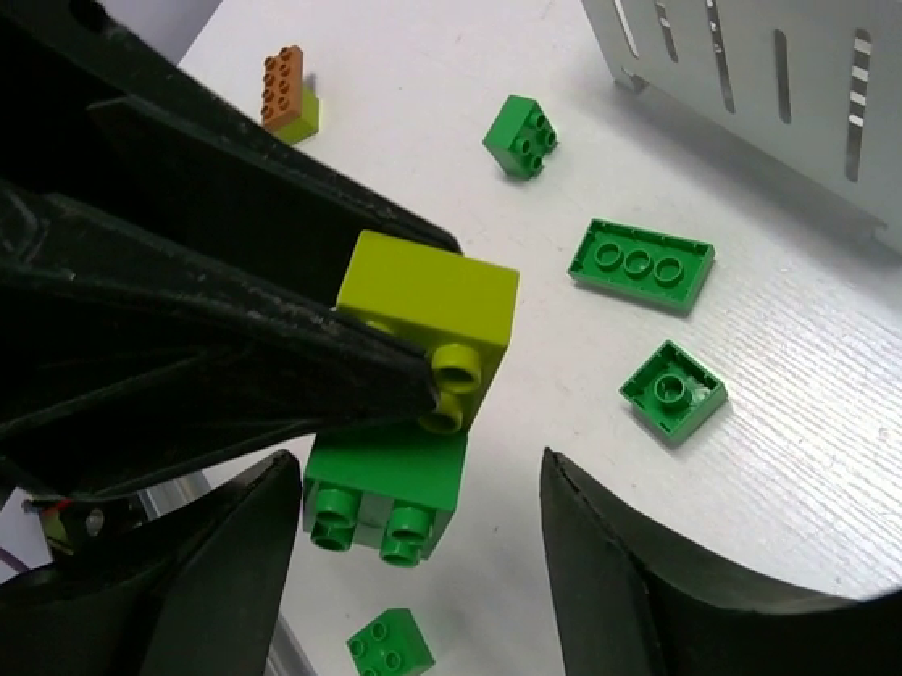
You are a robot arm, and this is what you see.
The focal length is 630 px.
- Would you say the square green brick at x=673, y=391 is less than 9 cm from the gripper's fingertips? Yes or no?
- No
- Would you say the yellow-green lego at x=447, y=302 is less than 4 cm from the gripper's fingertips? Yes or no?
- No
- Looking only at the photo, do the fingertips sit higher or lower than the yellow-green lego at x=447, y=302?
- Lower
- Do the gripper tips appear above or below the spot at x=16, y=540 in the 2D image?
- Above
